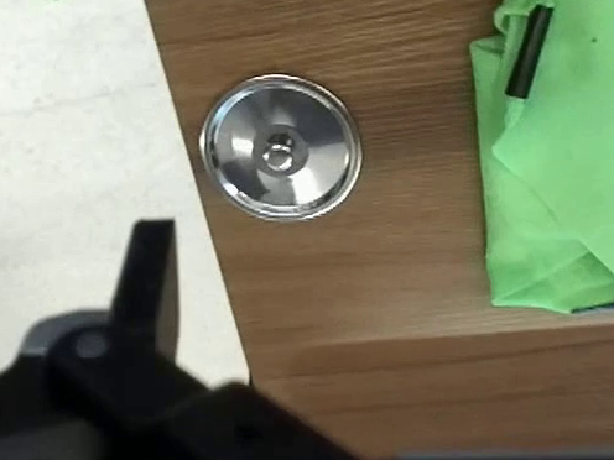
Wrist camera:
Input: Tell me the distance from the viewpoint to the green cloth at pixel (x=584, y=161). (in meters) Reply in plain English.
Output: From where the picture was taken, the green cloth at pixel (x=584, y=161) is about 0.526 m away.
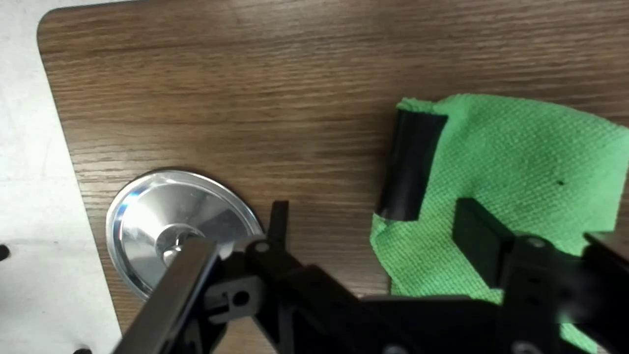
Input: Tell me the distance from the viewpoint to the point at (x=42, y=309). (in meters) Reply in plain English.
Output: From where the picture was taken, the point at (x=42, y=309) is about 1.361 m away.
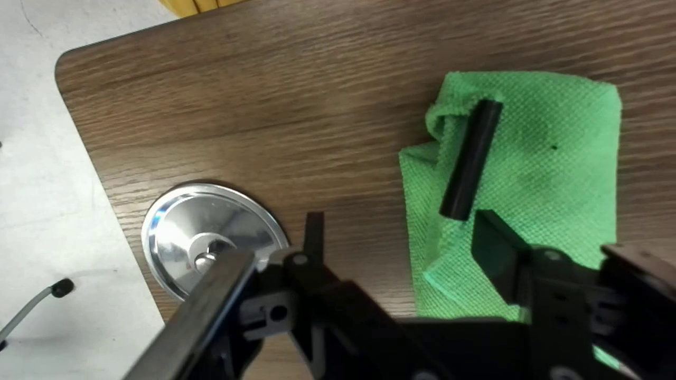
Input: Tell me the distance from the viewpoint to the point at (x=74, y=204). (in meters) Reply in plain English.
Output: From where the picture was taken, the point at (x=74, y=204) is about 1.259 m away.
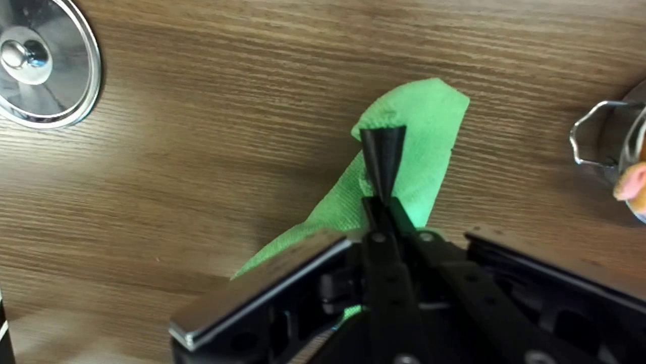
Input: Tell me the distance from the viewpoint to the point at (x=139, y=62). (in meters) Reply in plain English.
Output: From where the picture was taken, the point at (x=139, y=62) is about 0.247 m away.
